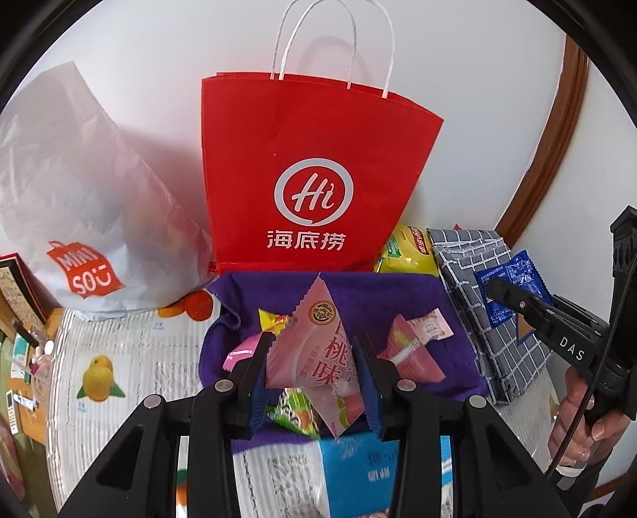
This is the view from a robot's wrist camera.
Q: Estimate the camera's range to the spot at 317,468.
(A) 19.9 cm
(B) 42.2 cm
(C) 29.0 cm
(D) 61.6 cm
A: (A)
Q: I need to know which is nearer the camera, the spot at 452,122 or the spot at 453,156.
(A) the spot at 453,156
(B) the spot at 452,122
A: (B)
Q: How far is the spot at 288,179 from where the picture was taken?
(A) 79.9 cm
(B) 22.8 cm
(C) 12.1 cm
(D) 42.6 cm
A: (B)
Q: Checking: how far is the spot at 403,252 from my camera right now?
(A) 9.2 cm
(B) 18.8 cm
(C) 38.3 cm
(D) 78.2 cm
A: (C)
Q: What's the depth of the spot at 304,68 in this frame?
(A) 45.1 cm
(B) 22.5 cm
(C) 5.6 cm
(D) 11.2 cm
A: (B)
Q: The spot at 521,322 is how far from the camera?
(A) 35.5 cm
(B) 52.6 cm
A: (A)
